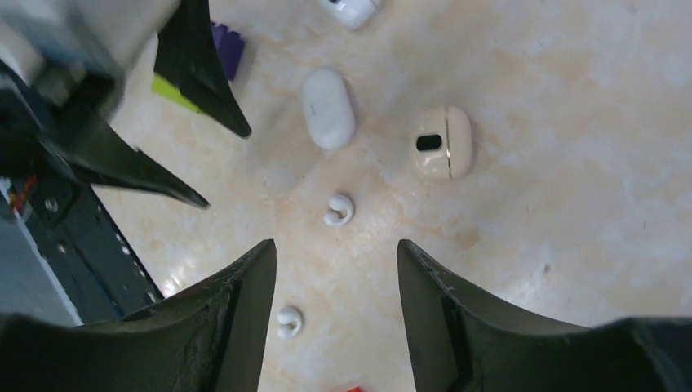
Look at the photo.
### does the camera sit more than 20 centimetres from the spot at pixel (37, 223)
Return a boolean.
true

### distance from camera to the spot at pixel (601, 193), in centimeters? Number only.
23.8

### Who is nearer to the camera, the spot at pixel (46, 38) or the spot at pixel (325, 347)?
spot at pixel (46, 38)

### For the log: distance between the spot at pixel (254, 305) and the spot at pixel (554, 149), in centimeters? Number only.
23.3

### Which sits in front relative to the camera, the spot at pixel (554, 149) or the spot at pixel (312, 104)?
spot at pixel (554, 149)

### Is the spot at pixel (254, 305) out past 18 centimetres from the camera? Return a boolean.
false

